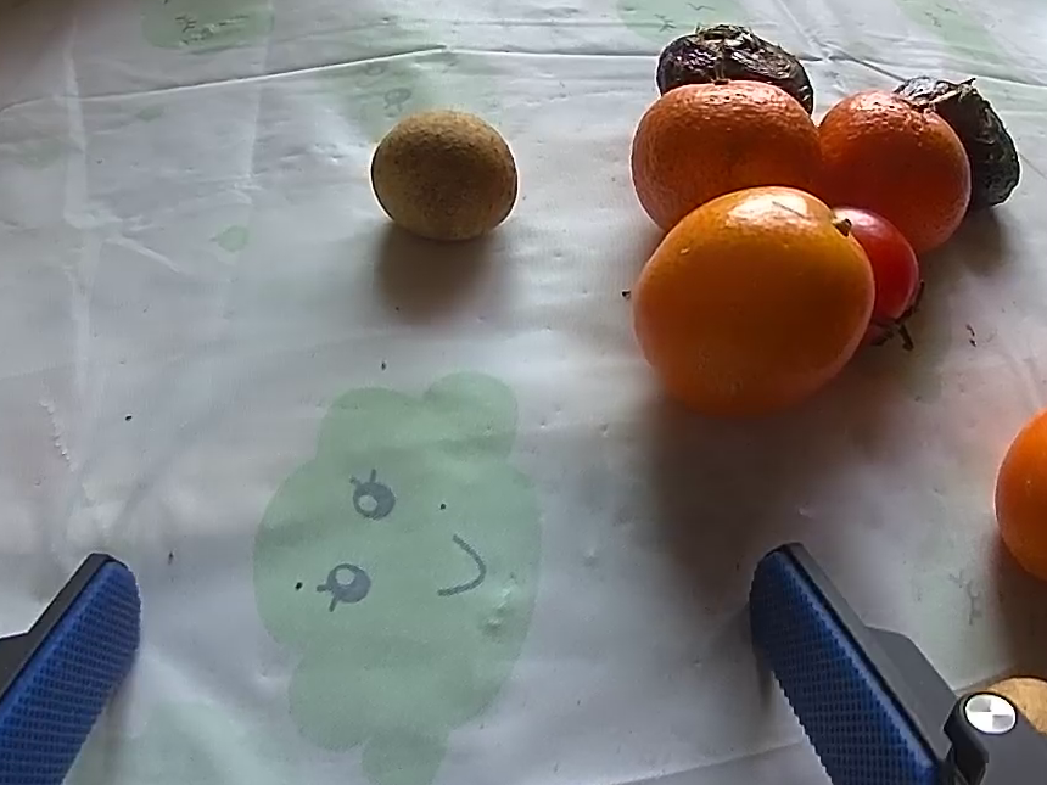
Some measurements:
Question: Which way, left or right, should the view swing so the shot moves off the red tomato at [894, 263] and onto the small tan-brown round fruit at [441, 169]?
(A) left (B) right
Answer: (A)

Question: To move the view from the orange at [752, 302] over to the small tan-brown round fruit at [441, 169], should the camera pan left or right?
(A) left (B) right
Answer: (A)

